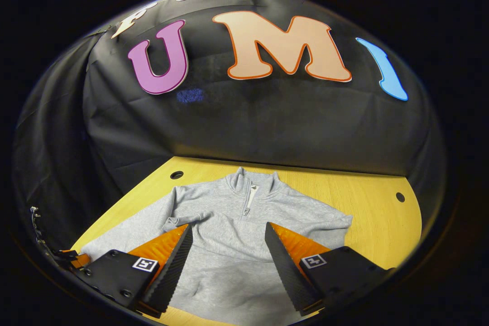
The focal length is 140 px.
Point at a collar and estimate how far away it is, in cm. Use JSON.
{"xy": [245, 178], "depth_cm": 45.5}
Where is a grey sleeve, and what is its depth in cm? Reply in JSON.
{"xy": [138, 229], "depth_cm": 29.5}
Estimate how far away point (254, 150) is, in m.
0.487
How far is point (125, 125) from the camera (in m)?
0.501
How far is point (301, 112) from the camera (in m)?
0.354
